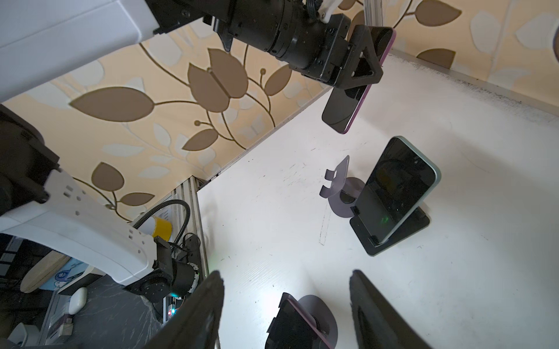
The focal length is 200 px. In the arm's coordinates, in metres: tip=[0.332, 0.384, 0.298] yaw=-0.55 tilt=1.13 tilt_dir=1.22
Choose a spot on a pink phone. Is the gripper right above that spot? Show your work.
Pink phone: at (345, 111)
Spot straight below the gripper: (357, 310)
Error right in the picture ≈ 0.049 m, ignoring height (the point only appears left of the landing spot because of the viewpoint)
Error up in the picture ≈ 0.225 m
Picture right, in the arm's axes = (cos(yaw), sin(yaw)) = (cos(-0.55), sin(-0.55)) = (0.853, -0.523)
Picture up, in the arm's axes = (-sin(yaw), cos(yaw)) = (0.523, 0.853)
Move = error right * picture right + error up * picture up = 0.049 * (0.853, -0.523) + 0.225 * (0.523, 0.853) = (0.159, 0.166) m
Goal = tip + move = (0.332, 0.384) + (0.159, 0.166) = (0.491, 0.550) m
Length of the move = sqrt(0.159^2 + 0.166^2) = 0.230 m
Lined up (within 0.02 m)? 0.230 >= 0.02, so no
